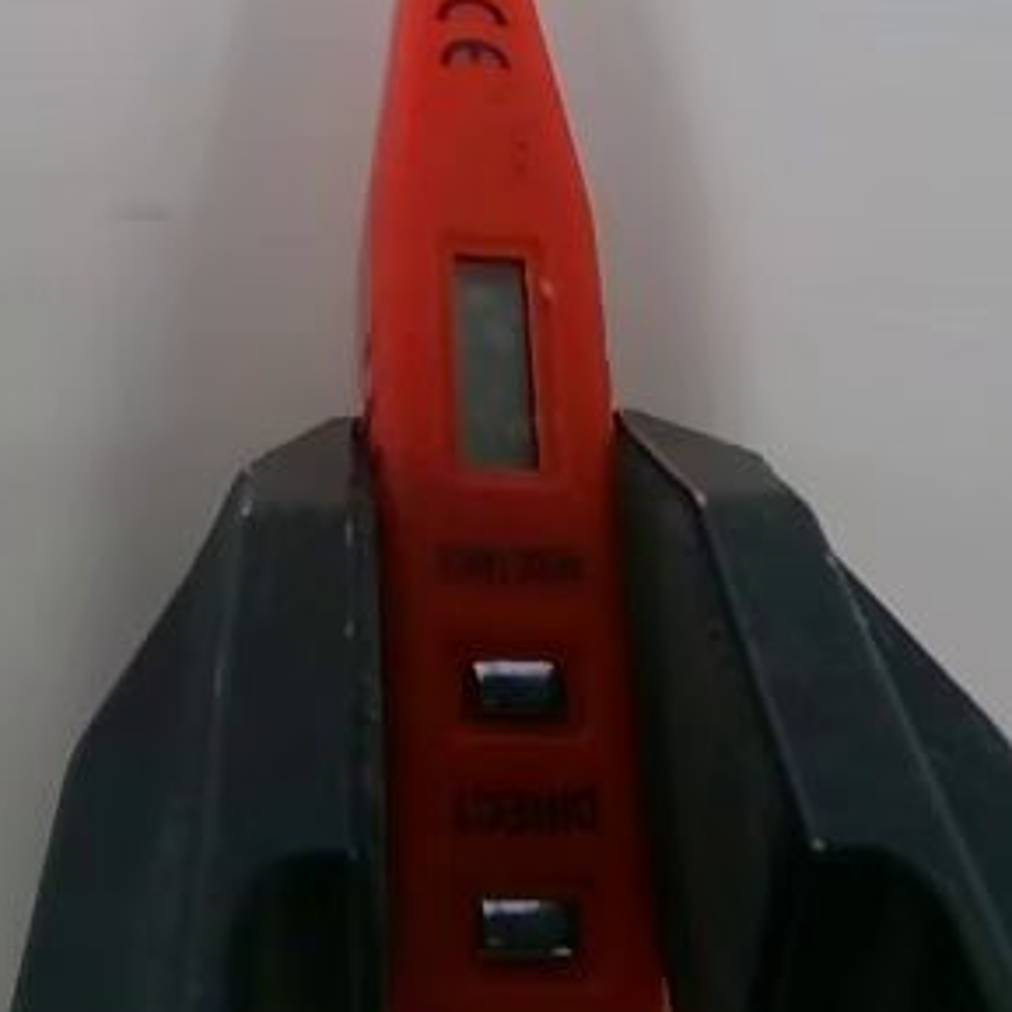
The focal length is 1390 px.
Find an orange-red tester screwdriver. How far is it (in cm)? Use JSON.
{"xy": [481, 390], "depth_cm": 8.8}
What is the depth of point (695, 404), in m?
0.106
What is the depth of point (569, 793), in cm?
7.7
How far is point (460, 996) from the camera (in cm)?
7.5
